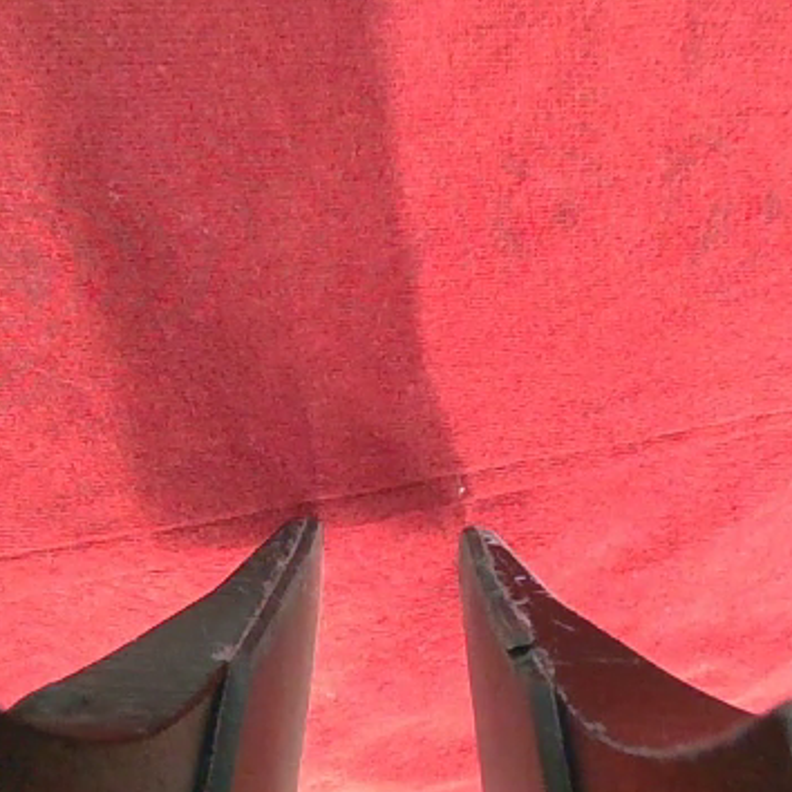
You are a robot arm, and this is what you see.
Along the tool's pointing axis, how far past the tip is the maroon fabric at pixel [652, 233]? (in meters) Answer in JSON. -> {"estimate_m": 0.023}
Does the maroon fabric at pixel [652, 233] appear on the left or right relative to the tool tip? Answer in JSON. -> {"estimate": "right"}
